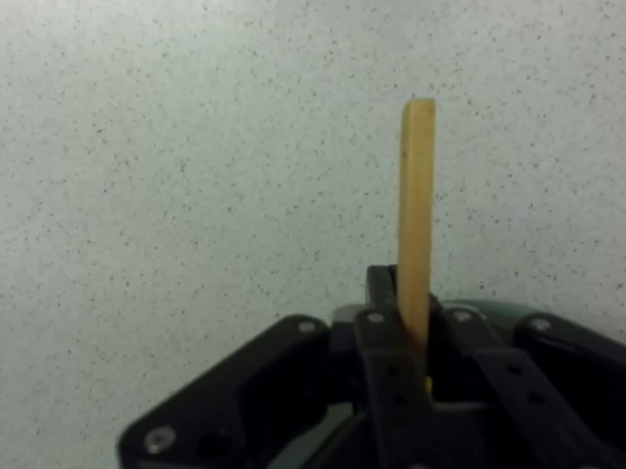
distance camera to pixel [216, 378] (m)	0.101
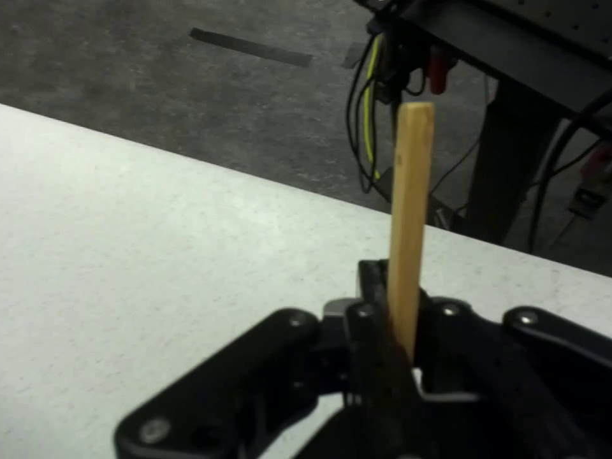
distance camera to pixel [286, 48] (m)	1.486
